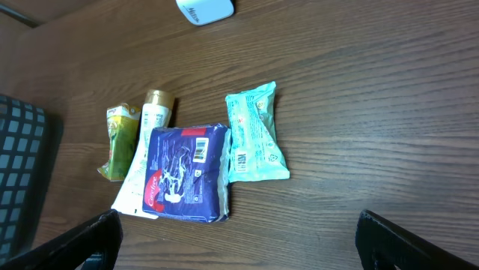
[request] A tray lid slides in from the camera's right side. Which is hidden first: the white squeeze tube or the mint-green packet located at (x=258, y=163)?
[reply] the mint-green packet
[request] Moving the center of a region of interest from the purple pack over to the mint-green packet located at (x=258, y=163), is the horizontal move to the right or left?
[reply] right
[request] A crop window starts centred on the image; to move it farther from the white squeeze tube, should it slide left or right?
[reply] right
